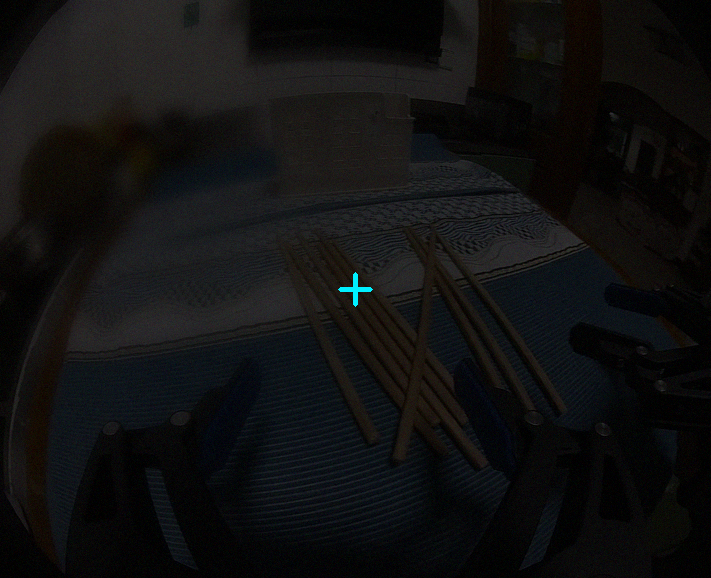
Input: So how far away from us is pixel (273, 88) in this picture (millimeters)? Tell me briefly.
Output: Around 920 mm.
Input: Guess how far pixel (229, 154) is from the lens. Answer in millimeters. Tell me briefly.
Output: Its depth is about 691 mm.
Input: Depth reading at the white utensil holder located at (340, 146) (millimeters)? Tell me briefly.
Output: Depth: 324 mm.
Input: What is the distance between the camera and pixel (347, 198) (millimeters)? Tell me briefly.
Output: The camera is 349 mm from pixel (347, 198).
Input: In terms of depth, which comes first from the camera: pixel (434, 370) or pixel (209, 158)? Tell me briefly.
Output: Should be pixel (434, 370).
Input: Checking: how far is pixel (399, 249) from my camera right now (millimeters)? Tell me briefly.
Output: Looks like 272 mm.
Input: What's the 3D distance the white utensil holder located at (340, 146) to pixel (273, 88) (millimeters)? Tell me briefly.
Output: Close to 968 mm.
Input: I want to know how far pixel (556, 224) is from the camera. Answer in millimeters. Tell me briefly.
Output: Roughly 339 mm.
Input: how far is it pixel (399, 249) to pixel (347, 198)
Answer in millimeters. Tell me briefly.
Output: About 124 mm apart.
